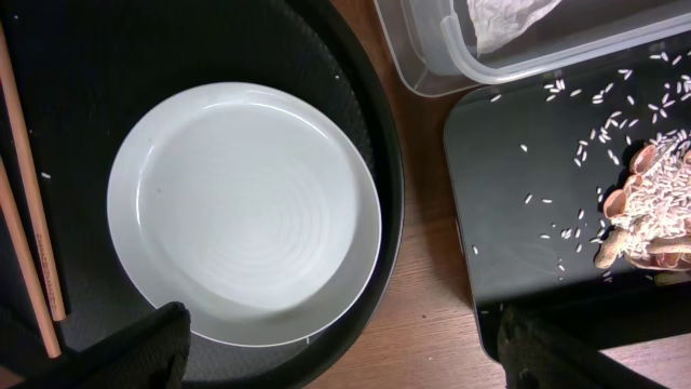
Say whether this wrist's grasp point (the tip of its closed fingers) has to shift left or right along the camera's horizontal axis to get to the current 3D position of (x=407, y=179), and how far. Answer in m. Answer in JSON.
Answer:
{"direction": "right", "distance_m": 0.046}

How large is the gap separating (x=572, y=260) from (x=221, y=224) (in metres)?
0.26

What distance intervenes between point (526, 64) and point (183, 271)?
258 mm

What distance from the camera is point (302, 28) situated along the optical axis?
0.734ft

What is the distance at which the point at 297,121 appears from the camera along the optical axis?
23.4 cm

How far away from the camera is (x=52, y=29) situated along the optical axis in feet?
0.75

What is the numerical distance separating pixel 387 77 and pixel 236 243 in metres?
0.16

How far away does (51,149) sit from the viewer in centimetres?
24.9

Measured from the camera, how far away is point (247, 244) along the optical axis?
0.851 feet

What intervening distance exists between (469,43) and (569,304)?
0.21m

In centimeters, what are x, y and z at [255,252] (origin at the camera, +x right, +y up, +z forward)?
(-6.5, -4.3, 26.1)

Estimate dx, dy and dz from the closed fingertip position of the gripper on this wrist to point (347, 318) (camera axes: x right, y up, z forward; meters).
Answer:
(0.004, -0.058, 0.166)

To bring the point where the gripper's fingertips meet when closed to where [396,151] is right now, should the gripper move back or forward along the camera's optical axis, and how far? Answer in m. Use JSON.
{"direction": "forward", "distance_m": 0.131}

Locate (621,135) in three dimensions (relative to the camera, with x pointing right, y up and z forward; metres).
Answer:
(0.189, 0.039, 0.234)

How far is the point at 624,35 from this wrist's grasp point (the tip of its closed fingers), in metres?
0.15

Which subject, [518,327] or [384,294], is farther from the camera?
[384,294]

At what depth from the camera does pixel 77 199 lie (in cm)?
25.7

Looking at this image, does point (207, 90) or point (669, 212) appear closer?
point (207, 90)

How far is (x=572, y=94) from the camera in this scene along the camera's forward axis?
22.9 centimetres

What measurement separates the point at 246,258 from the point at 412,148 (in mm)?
146

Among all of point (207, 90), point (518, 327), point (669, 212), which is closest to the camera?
point (518, 327)

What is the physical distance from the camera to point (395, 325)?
0.917ft

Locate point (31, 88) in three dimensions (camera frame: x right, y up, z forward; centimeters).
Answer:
(-21.4, 7.3, 23.9)

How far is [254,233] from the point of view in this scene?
25.7 centimetres

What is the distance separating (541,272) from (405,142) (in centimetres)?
14.4

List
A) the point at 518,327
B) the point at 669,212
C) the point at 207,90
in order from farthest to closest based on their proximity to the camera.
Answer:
the point at 669,212 → the point at 207,90 → the point at 518,327

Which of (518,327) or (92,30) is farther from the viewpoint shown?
(92,30)
